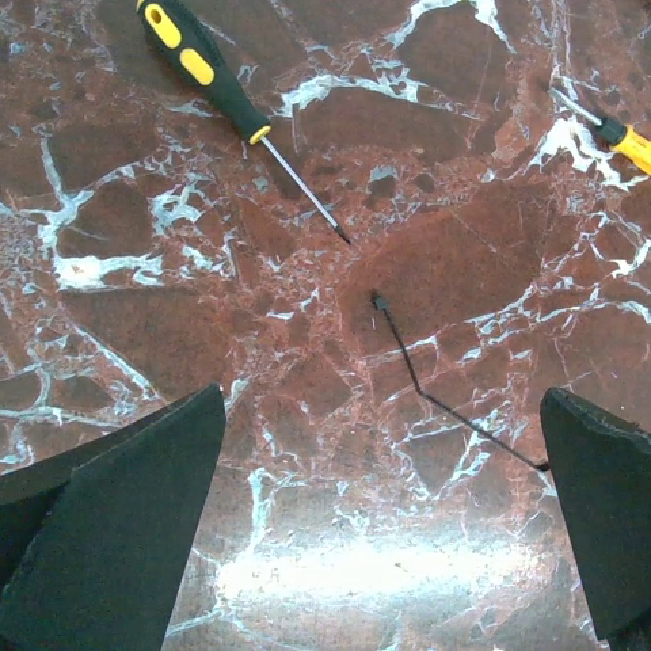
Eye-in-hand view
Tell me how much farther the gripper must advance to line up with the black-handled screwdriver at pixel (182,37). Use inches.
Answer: 7.6 inches more.
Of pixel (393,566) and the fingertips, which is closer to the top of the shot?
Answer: The fingertips are closer to the top edge than pixel (393,566).
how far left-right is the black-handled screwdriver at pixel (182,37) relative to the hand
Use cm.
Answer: Estimate: 9.3 centimetres to the left.
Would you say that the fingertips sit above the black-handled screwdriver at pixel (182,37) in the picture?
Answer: No.
